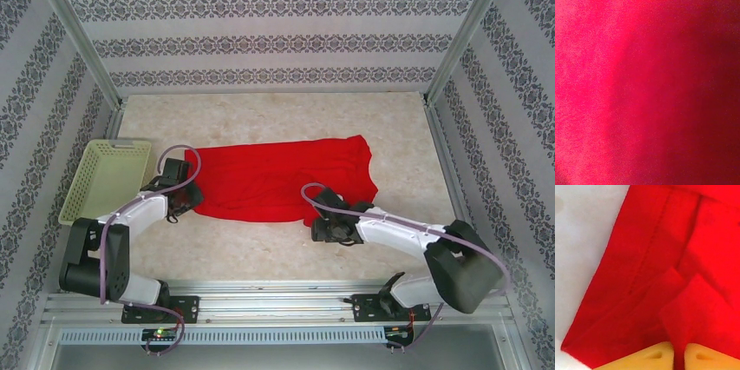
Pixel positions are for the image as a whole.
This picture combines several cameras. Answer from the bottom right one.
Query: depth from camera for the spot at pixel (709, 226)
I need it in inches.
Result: 4.5 in
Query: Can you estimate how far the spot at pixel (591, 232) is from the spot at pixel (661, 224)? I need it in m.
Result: 0.029 m
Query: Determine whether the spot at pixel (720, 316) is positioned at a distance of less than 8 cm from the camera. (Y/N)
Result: N
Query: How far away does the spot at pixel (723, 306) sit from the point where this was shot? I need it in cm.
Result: 11.8 cm
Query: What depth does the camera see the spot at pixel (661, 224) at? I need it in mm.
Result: 112 mm
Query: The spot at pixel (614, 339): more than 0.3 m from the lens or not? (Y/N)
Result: N
